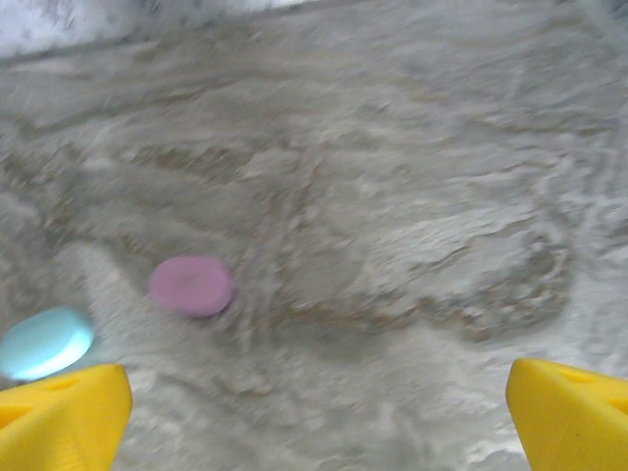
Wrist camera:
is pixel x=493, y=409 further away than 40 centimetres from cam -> No.
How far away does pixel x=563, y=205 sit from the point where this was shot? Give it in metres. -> 0.294 metres.
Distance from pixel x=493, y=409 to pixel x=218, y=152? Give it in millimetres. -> 307 millimetres.
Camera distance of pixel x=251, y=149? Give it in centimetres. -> 36.5 centimetres.
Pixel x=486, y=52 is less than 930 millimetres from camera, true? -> Yes.
